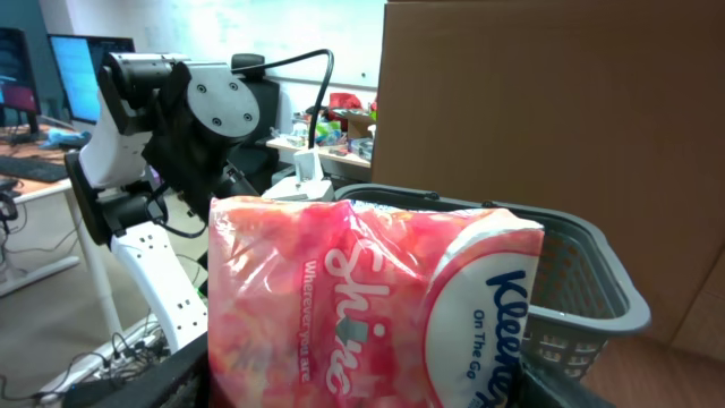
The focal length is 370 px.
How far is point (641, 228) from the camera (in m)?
0.704
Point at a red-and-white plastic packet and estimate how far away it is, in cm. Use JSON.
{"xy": [368, 298], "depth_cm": 7.2}
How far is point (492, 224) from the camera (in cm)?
7.3
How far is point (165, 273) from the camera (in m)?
0.464
